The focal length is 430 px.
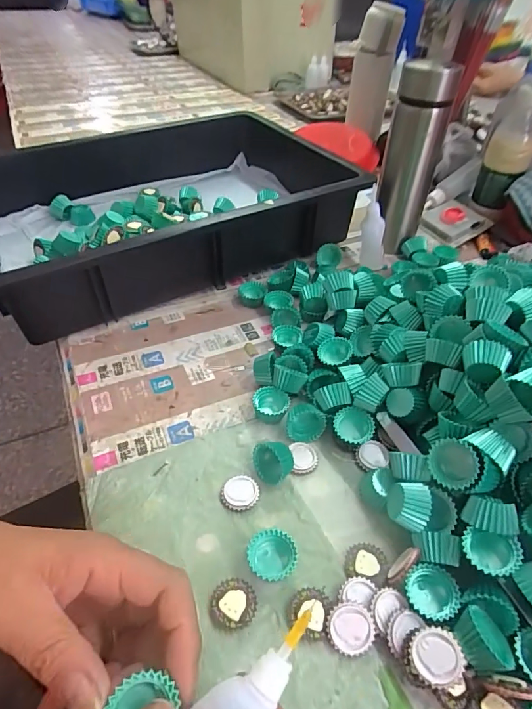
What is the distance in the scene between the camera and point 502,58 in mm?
1209

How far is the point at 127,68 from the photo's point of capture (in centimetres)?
152.8

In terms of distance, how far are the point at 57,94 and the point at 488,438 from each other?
4.848 feet

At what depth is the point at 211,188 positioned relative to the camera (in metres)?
0.705

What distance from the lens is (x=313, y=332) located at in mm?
417

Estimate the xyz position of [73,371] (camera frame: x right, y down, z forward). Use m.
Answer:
(-0.183, 0.016, 0.409)

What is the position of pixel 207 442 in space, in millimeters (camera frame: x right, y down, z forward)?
(-48, 73, 354)

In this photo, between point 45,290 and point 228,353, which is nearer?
point 45,290

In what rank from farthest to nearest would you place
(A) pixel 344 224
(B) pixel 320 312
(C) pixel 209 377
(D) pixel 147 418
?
(A) pixel 344 224, (B) pixel 320 312, (C) pixel 209 377, (D) pixel 147 418

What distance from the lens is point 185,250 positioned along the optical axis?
431 millimetres

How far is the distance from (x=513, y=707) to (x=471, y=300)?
0.256 metres

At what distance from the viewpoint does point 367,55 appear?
29.64 inches

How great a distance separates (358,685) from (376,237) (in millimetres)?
450

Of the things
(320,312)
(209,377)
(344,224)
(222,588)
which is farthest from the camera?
(344,224)

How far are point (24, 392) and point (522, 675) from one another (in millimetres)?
1497

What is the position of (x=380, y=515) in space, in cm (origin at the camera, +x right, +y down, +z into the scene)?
(8.4, 11.8, 31.5)

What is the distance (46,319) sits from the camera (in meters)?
0.402

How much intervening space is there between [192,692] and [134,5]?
2745 millimetres

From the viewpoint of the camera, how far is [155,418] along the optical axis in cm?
37.1

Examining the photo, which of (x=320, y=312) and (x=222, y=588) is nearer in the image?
(x=222, y=588)

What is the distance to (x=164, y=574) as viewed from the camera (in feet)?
0.723
